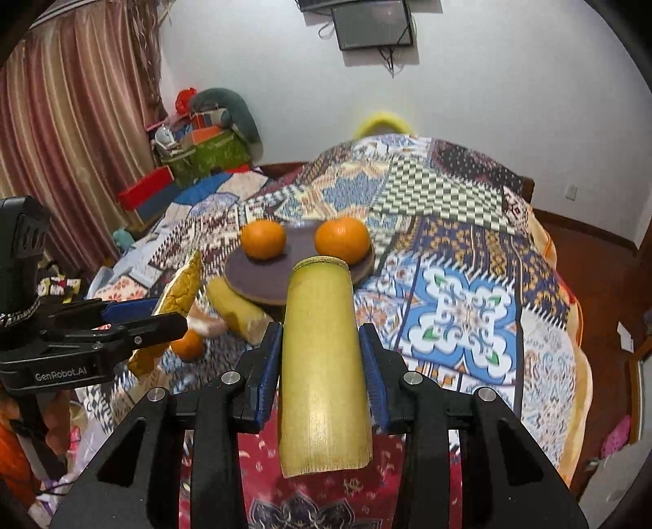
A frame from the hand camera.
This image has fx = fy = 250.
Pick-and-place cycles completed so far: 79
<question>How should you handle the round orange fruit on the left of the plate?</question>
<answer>Grip it gently around its sides so it doesn't get squashed or roll away.</answer>
<question>which is nearer, the surface at (116,232) or the surface at (335,70)
Tell me briefly.</question>
<answer>Looks like the surface at (335,70).</answer>
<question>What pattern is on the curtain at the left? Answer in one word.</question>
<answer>Striped</answer>
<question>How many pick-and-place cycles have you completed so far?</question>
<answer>I have completed 79 pick-and-place cycles so far.</answer>
<question>Please tell me the depth of the surface at (483,322) as seen from the camera. Tell me briefly.</question>
<answer>It's roughly 22.2 cm from the lens.</answer>
<question>Checking: how far is the surface at (277,130) from my camera right now? Tell me briefly.</question>
<answer>Estimated at 150.5 cm.</answer>
<question>the depth at the pale yellow sugarcane length at (322,366)? Tell me briefly.</question>
<answer>Close to 9.1 cm.</answer>
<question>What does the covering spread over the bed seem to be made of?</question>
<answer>Printed fabric</answer>
